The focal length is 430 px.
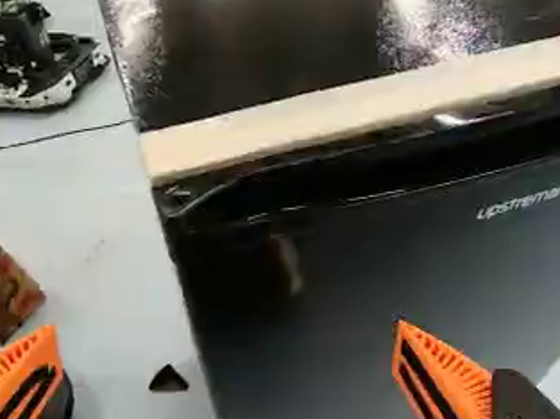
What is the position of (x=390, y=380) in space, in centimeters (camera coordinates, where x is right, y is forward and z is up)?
(10.6, 41.8, -16.6)

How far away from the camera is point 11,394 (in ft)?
0.419

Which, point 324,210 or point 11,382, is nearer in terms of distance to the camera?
point 11,382

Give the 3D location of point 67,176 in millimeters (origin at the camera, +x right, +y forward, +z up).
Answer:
(-802, 1531, 126)

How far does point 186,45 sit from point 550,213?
29.6cm

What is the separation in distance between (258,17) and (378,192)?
0.227 meters

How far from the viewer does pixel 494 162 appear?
268 mm

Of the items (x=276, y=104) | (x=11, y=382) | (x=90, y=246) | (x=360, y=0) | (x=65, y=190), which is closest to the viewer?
(x=11, y=382)

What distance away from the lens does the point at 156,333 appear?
101.6cm

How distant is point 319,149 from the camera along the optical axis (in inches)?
9.34

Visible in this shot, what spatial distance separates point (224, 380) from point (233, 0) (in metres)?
0.348

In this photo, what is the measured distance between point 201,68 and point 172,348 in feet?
2.707

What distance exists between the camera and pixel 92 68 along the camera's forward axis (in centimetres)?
214.8

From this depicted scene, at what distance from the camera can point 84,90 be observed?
2.063 m

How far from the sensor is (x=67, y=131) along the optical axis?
1.770 meters

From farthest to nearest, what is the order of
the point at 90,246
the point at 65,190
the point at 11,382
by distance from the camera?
1. the point at 65,190
2. the point at 90,246
3. the point at 11,382

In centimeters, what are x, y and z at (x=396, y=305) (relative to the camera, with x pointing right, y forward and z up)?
(8.5, 32.6, -7.2)

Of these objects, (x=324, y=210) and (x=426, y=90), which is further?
(x=426, y=90)

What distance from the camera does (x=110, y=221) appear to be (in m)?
1.335

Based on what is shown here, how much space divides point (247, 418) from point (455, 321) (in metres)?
0.198

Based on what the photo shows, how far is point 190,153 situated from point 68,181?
4.824 ft

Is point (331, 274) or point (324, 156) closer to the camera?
point (324, 156)

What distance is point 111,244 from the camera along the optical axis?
4.113 ft
